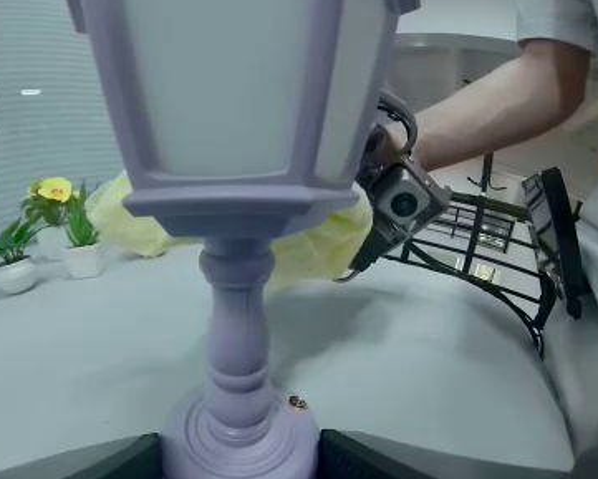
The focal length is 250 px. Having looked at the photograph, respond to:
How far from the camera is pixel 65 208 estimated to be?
335mm

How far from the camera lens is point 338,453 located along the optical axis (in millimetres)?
65

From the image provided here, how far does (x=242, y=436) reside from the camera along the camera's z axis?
2.45 inches

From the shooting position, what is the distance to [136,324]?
17.7cm

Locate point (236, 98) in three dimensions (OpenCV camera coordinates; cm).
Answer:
(-1.0, -2.7, 4.5)

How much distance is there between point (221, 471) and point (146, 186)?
87 millimetres

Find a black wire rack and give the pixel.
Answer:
(491, 242)

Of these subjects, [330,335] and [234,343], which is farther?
[330,335]

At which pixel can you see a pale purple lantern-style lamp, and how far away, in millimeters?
(229, 133), 47 millimeters

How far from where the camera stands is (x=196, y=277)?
297 mm

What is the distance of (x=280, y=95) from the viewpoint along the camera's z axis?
0.151 ft

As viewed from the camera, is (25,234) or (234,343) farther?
(25,234)

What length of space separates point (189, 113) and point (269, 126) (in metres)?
0.015

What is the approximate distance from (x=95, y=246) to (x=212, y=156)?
1.164 ft

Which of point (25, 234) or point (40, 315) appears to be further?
point (25, 234)

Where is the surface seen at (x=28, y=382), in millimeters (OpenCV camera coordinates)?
(-178, 84, 86)

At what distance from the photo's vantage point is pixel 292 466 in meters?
0.063

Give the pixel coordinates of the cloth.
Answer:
(282, 242)

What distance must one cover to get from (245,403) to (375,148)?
18.0 centimetres

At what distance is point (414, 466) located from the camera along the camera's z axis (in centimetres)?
5.0
